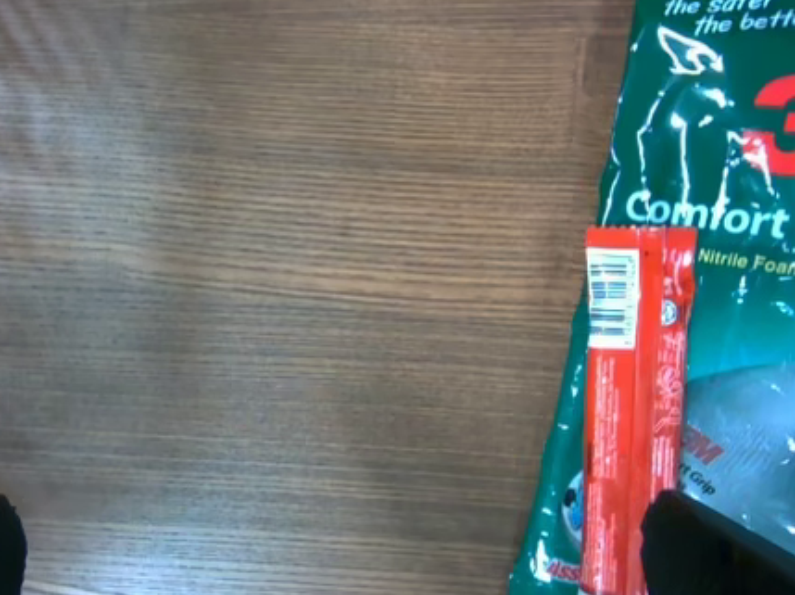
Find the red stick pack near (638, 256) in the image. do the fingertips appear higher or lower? lower
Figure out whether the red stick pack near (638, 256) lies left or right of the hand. right
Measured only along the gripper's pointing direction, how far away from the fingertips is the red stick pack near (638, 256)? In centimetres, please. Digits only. 10.9
